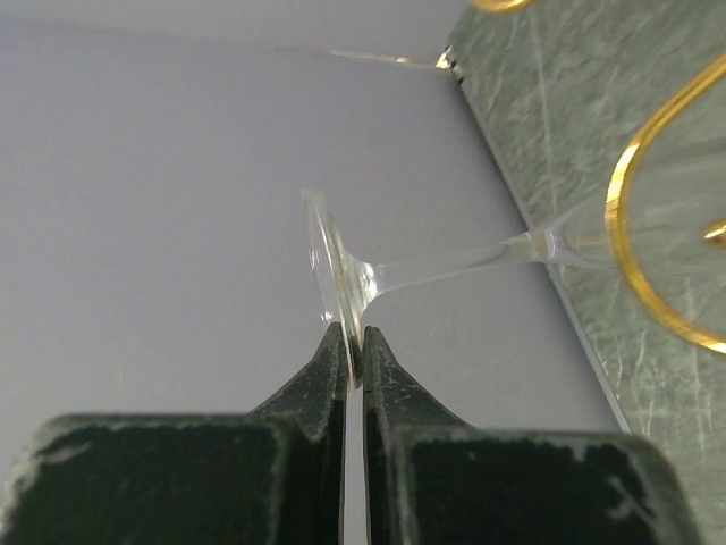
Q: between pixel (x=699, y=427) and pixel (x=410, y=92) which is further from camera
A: pixel (x=410, y=92)
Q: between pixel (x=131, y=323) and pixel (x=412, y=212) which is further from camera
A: pixel (x=412, y=212)
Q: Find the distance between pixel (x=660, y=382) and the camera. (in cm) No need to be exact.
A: 42
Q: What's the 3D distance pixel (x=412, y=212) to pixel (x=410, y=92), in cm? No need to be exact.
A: 20
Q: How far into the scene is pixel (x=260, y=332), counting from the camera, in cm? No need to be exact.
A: 38
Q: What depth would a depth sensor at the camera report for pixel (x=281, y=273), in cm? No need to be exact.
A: 41
